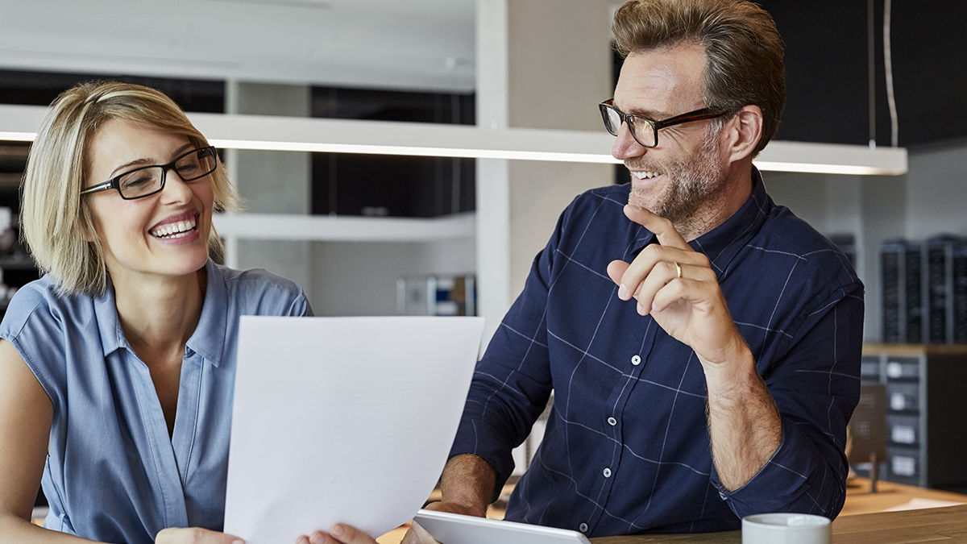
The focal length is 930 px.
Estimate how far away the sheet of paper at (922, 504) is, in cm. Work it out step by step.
Endpoints: (882, 510), (962, 503)
Physical size ≈ 21.0 cm
Size in the image = sqrt((962 - 882)^2 + (510 - 503)^2) = 80 px
Depth = focal length * physical size / size in the image = 930 * 21.0 / 80 = 244.1 cm
